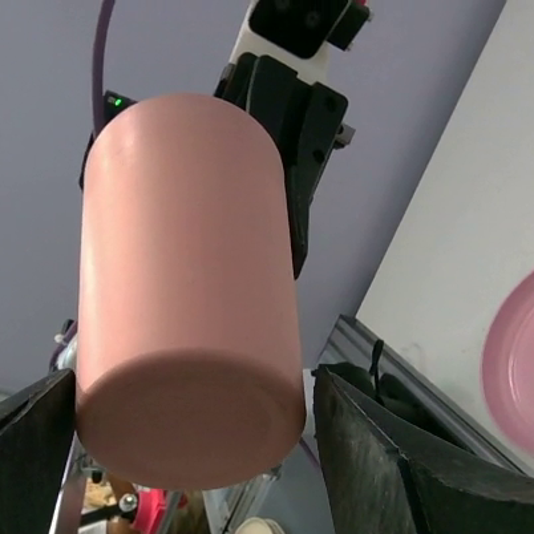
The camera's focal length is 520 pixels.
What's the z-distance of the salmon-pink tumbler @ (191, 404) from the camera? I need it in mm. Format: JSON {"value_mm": 130}
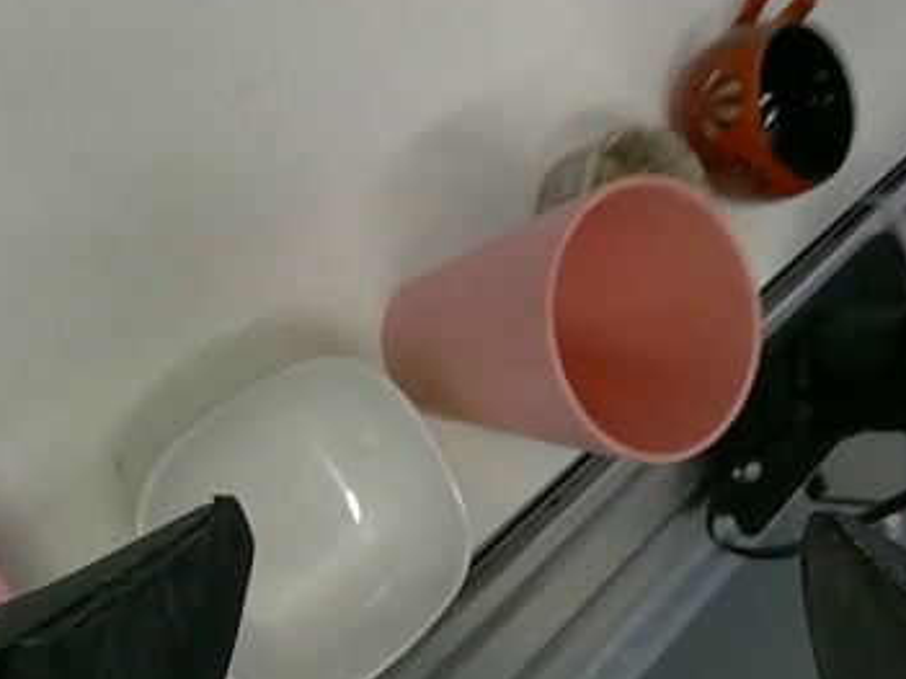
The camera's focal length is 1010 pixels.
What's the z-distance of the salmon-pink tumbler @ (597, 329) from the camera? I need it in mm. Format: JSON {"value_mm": 364}
